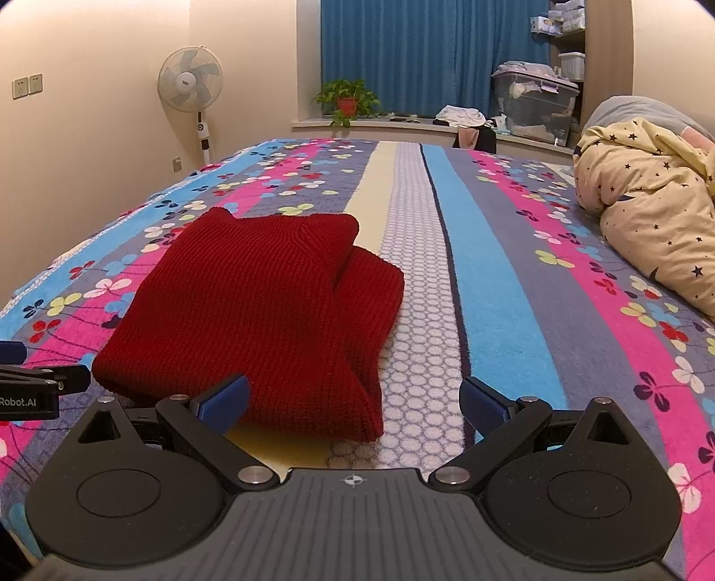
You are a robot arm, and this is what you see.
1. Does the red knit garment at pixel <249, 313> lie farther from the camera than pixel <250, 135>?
nope
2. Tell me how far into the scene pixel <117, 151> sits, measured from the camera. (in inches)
52.7
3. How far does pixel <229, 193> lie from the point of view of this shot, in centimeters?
79.4
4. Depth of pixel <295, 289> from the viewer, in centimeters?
27.0
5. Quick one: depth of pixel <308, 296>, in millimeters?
265
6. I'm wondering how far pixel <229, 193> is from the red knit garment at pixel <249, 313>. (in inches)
25.5
